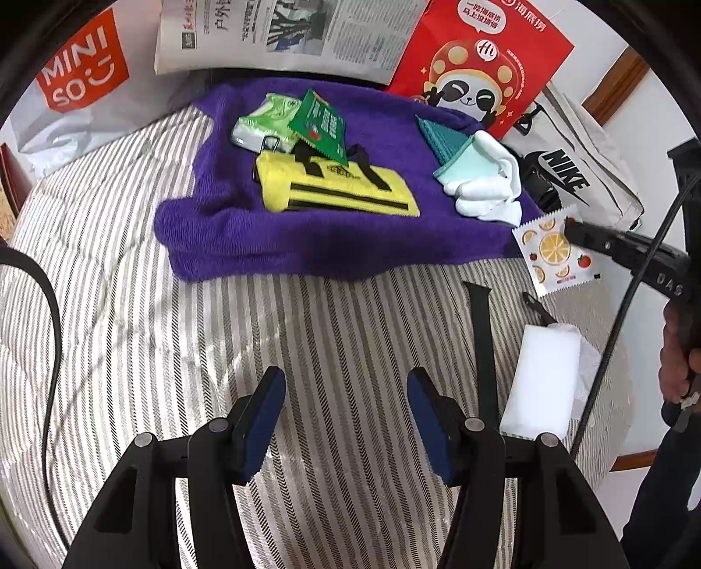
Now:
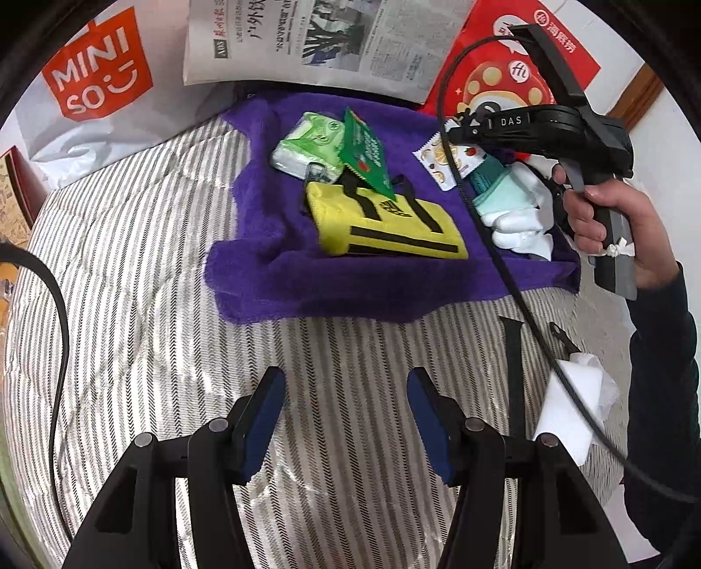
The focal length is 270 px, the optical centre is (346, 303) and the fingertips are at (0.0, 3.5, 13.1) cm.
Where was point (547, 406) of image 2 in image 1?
[521, 376]
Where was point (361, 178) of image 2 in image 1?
[312, 147]
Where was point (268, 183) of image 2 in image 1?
[224, 154]
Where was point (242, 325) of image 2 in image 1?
[193, 282]
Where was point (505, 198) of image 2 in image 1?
[468, 167]
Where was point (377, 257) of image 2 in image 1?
[319, 212]
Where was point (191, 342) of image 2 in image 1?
[147, 299]
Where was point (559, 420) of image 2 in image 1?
[535, 390]
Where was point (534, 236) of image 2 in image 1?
[502, 204]
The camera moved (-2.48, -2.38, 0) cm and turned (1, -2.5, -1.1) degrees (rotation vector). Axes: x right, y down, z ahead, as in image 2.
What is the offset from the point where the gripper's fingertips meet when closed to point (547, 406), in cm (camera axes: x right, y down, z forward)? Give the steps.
In image 1: (521, 376)
Lens distortion: too large to triangulate
Depth ≈ 14.8 cm
Right of the camera ≈ 14.9 cm
Down from the camera ≈ 7.7 cm
From the fingertips = (right, down, depth) - fingertips = (14.9, 7.7, 14.8) - (0.0, 3.5, 13.1) = (14.9, 4.2, 1.7) cm
Between the fingers? no
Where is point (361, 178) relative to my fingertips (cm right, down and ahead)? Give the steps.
In image 1: (312, 147)
Lens distortion: too large to triangulate
Depth ≈ 18.1 cm
Right of the camera ≈ 1.1 cm
Down from the camera ≈ -9.1 cm
From the fingertips = (right, down, depth) - fingertips = (1.1, -9.1, 18.1) - (0.0, 3.5, 13.1) = (1.1, -12.6, 5.0) cm
Between the fingers? no
